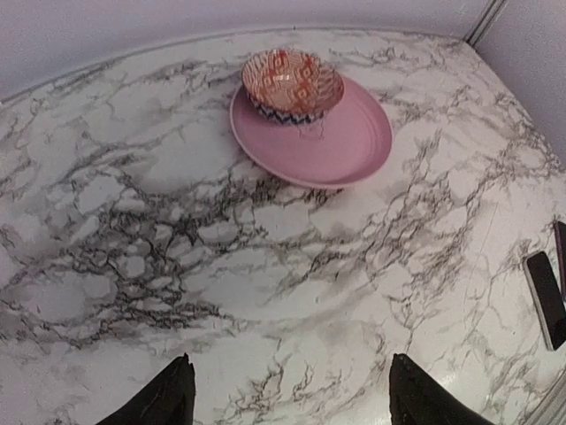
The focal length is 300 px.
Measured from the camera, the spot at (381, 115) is 36 cm away.
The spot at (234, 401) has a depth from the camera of 23 cm.
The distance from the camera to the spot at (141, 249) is 27 cm.
